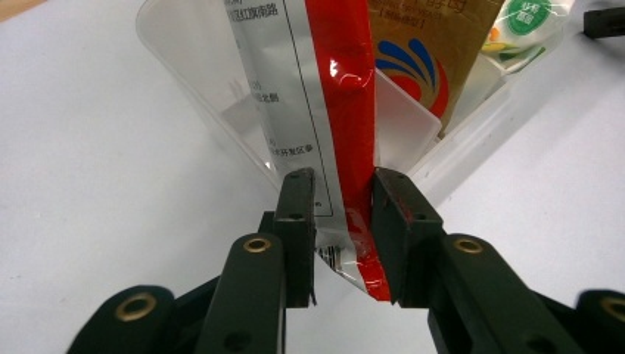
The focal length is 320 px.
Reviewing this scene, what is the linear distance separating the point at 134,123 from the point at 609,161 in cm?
34.9

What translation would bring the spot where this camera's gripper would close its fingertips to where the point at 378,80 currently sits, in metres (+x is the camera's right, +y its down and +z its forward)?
(0.028, -0.064, 0.072)

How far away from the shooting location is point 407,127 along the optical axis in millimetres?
186

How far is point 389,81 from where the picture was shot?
18.0 centimetres

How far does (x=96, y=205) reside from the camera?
207mm

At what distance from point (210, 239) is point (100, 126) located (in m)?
0.120

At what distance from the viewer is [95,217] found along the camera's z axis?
204mm

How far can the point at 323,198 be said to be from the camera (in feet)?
0.345

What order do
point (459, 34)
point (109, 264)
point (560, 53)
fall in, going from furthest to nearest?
point (560, 53)
point (109, 264)
point (459, 34)

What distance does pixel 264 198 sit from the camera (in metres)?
0.213

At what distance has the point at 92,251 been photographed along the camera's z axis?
19.6 centimetres

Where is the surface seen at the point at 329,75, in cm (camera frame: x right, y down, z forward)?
(0.4, -2.6, 8.2)

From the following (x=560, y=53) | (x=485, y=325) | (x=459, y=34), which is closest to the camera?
(x=485, y=325)

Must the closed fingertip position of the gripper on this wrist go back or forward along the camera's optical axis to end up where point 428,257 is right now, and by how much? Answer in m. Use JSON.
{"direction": "back", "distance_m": 0.037}

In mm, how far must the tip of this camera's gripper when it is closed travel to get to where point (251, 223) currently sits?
107

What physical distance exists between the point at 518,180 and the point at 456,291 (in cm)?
20.2

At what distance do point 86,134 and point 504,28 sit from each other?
0.288 metres

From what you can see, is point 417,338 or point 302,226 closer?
point 302,226

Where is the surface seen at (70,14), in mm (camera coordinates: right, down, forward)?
(-206, -139, 269)

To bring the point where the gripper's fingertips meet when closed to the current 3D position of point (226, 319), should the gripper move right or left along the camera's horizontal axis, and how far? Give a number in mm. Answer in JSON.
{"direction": "left", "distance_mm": 24}

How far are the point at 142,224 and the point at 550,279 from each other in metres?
0.261

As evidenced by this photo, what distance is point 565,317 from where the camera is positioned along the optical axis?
0.204ft

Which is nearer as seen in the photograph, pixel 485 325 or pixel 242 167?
pixel 485 325

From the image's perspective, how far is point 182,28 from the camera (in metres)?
0.168

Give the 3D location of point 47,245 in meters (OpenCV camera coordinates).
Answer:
(-0.164, 0.042, 0.196)

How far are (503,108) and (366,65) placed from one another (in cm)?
21.7

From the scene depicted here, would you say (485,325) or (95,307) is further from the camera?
(95,307)
